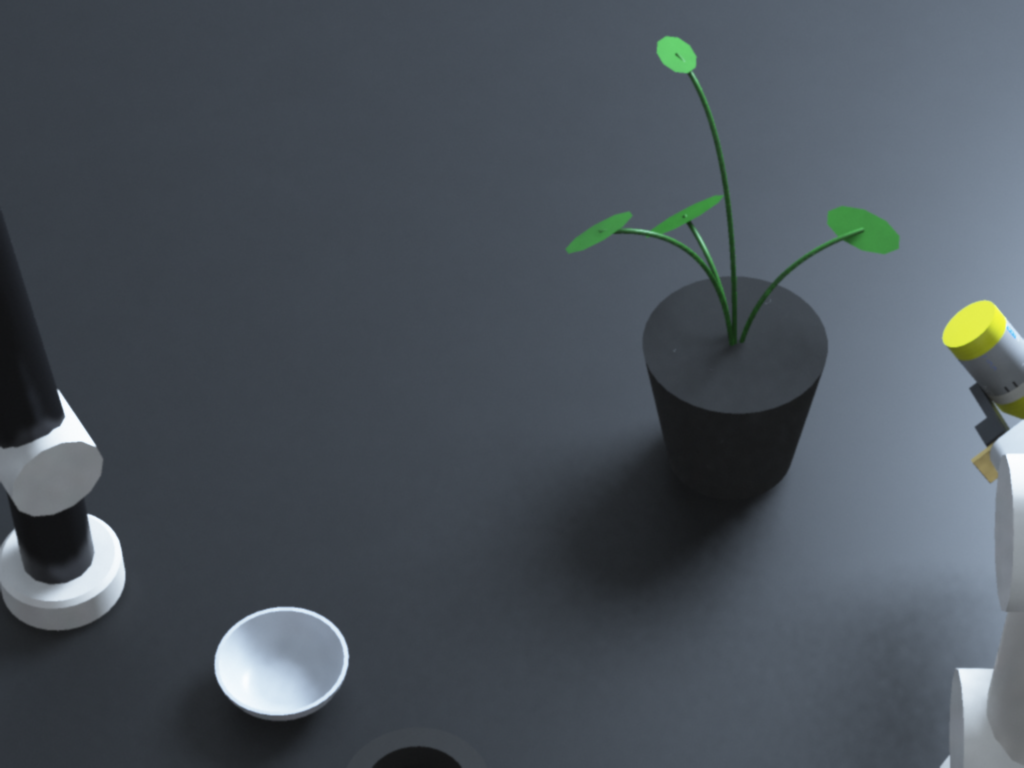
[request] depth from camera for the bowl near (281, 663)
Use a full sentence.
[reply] The photo places the bowl near (281, 663) at a depth of 7.8ft.
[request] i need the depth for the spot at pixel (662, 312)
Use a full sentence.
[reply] The estimated depth of the spot at pixel (662, 312) from the camera is 8.0ft.
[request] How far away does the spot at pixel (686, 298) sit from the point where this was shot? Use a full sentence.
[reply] The spot at pixel (686, 298) appears at a camera distance of 8.0ft.
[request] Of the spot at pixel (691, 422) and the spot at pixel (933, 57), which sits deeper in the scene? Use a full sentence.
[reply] Given the spot at pixel (691, 422) and the spot at pixel (933, 57), the farther one from the lens is the spot at pixel (933, 57).
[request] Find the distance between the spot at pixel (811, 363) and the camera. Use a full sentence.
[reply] The spot at pixel (811, 363) lies at roughly 7.8ft from the camera.
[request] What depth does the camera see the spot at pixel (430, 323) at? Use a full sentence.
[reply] The spot at pixel (430, 323) is at a depth of 8.5ft.
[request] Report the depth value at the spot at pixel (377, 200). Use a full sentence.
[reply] The spot at pixel (377, 200) is at a depth of 8.8ft.
